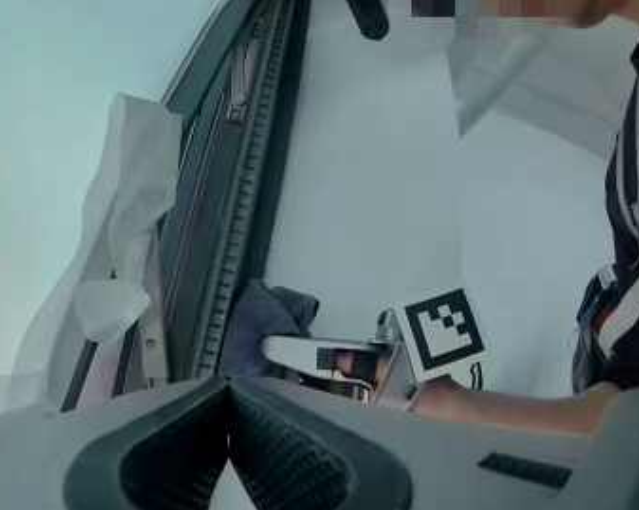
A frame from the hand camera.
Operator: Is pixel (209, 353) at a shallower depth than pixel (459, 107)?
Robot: yes
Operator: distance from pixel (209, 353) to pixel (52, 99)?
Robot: 29 cm
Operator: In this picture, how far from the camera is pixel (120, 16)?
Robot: 18 cm
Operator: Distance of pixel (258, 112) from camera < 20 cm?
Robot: no
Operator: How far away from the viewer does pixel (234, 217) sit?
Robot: 31 cm
